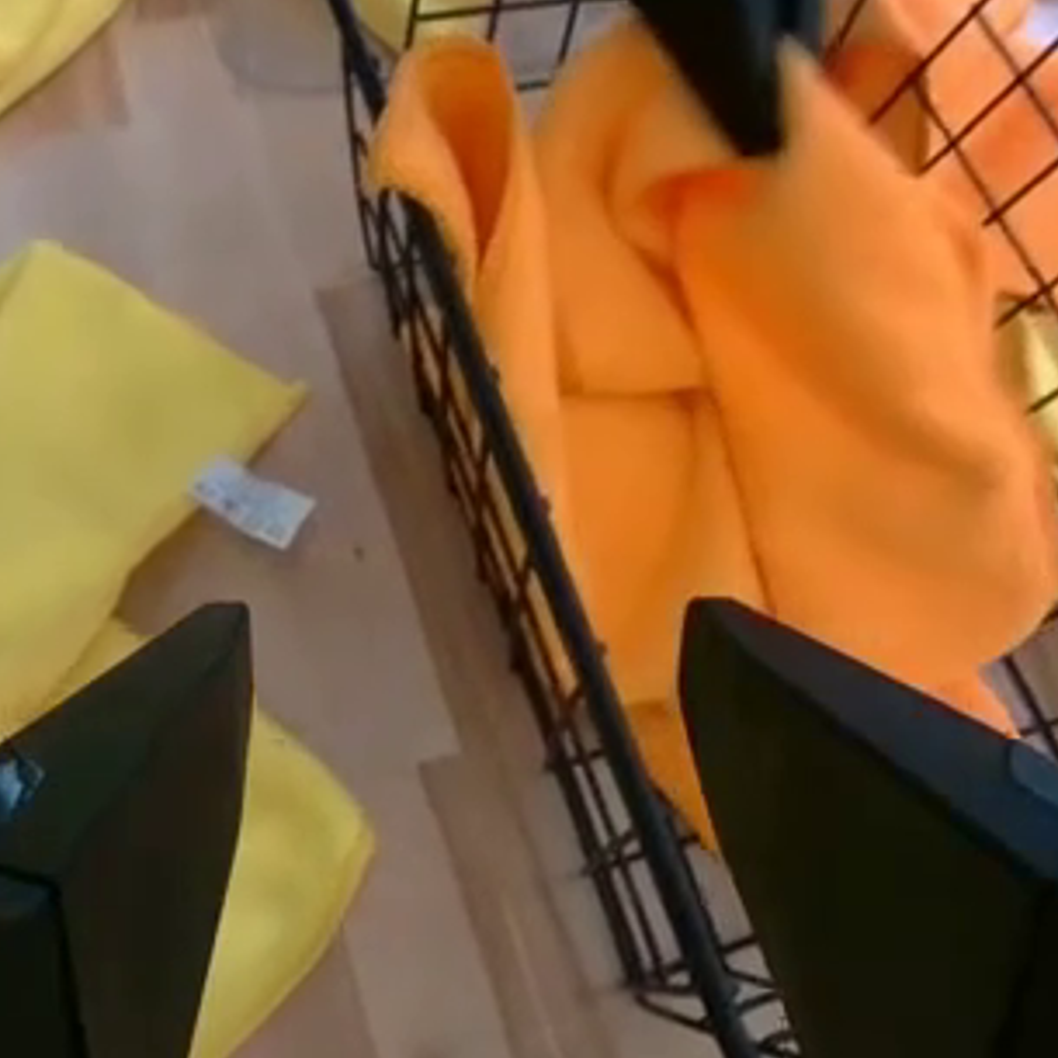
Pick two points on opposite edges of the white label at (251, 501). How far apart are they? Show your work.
Physical size ≈ 3.2 cm
Endpoints: (198, 475), (300, 526)
Size in pixels = √((300 - 198)² + (526 - 475)²) = 114 px
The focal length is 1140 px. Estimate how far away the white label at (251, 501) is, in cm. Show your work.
Depth = focal length × physical size / size in pixels = 1140 × 3.2 / 114 = 32.0 cm
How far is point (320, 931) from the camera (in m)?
0.273
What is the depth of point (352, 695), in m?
0.309
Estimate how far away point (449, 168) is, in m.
0.253
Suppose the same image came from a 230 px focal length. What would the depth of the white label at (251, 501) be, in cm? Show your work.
Depth = focal length × physical size / size in pixels = 230 × 3.2 / 114 = 6.5 cm
